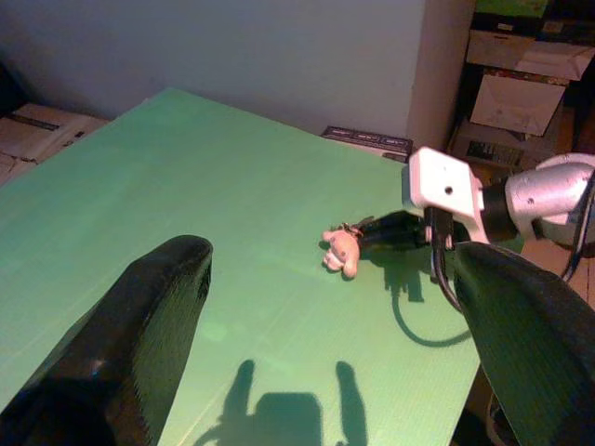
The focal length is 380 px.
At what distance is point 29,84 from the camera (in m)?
0.824

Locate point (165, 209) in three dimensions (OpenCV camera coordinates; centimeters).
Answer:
(-16.1, -1.8, 45.8)

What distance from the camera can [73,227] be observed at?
44.9cm

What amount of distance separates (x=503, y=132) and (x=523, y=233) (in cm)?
78.2

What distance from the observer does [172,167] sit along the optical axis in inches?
20.02

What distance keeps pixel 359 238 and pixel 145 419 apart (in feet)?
1.061

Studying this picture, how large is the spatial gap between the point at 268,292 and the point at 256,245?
0.199ft

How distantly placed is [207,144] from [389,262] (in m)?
0.308

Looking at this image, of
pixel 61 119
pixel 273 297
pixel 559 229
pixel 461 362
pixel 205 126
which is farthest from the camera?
pixel 61 119

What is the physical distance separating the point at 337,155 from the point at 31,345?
39.4 cm

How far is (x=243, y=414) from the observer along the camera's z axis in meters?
0.301

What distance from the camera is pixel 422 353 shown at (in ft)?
1.063

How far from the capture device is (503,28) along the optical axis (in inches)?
31.14

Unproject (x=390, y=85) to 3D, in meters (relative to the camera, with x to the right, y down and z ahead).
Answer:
(0.116, -0.174, 0.473)

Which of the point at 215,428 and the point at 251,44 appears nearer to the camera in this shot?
the point at 215,428

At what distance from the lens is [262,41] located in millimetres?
503

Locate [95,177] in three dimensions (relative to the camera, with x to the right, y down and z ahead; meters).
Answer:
(-0.273, -0.063, 0.506)

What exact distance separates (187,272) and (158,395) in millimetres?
24

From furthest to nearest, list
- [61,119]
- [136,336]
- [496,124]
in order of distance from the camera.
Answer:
[496,124]
[61,119]
[136,336]

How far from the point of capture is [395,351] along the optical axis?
1.072 feet

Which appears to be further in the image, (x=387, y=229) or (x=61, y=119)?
(x=61, y=119)

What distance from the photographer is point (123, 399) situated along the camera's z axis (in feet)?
0.190

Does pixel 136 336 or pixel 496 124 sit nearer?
pixel 136 336
